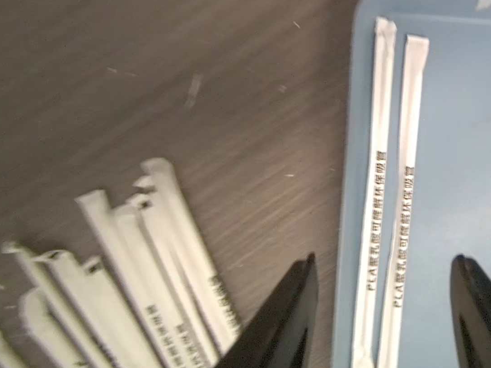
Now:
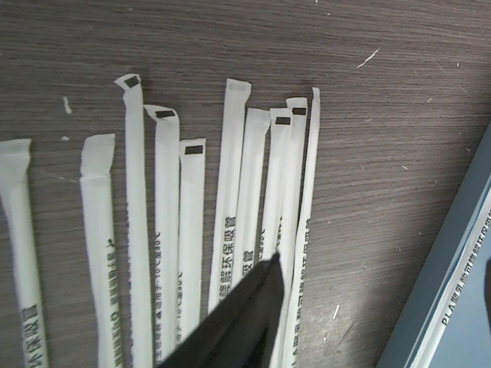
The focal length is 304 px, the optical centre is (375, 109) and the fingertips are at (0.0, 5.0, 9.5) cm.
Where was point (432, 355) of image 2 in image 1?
[398, 338]
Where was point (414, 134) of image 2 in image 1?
[284, 136]
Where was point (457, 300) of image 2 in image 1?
[404, 279]
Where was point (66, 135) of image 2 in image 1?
[9, 304]
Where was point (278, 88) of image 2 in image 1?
[129, 176]
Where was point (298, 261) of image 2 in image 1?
[220, 315]
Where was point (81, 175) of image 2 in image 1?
[32, 329]
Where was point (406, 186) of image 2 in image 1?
[301, 193]
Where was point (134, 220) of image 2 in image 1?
[83, 340]
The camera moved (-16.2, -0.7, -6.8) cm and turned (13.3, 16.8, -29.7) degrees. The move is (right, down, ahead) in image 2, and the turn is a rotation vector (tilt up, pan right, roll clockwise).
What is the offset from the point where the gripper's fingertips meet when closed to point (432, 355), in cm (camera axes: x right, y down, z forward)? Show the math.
In image 1: (398, 338)
Lens distortion: small
With the camera's turn undone = (398, 338) rotated by (-13.3, -16.8, 29.7) degrees = (122, 450)
Disparity in x = 122 − 432 = -310 px
Pixels from centre = 122 − 375 = -253 px
Depth = (focal length × move right − pixels from centre × move ahead) / disparity = (304 × (-16.2) − (-253) × (-6.8)) / (-310) = (-4924.8 − 1720.4) / (-310) = -6645.2 / (-310) = 21.4 cm
Right of the camera ≈ 4.0 cm
Down from the camera ≈ 16.3 cm
From the fingertips = (right, down, depth) − fingertips = (4.0, 16.3, 21.4) − (0.0, 5.0, 9.5) = (4.0, 11.3, 11.9) cm
Would closing now pinch that exact spot? no
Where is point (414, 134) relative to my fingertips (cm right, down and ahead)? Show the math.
In image 1: (284, 136)
Lens distortion: small
With the camera's turn undone = (284, 136) rotated by (-13.3, -16.8, 29.7) degrees = (151, 132)
Disparity in x = 151 − 414 = -263 px
Pixels from centre = 151 − 375 = -224 px
Depth = (focal length × move right − pixels from centre × move ahead) / disparity = (304 × (-16.2) − (-224) × (-6.8)) / (-263) = (-4924.8 − 1523.2) / (-263) = -6448 / (-263) = 24.5 cm
Right of the camera = (x − centre x) × depth / focal length = (414 − 375) × 24.5 / 304 = 3.1 cm
Down from the camera = (y − centre y) × depth / focal length = (134 − 109) × 24.5 / 304 = 2.0 cm
From the fingertips = (right, down, depth) − fingertips = (3.1, 2.0, 24.5) − (0.0, 5.0, 9.5) = (3.1, -3.0, 15.0) cm
Would closing now pinch that exact spot? no
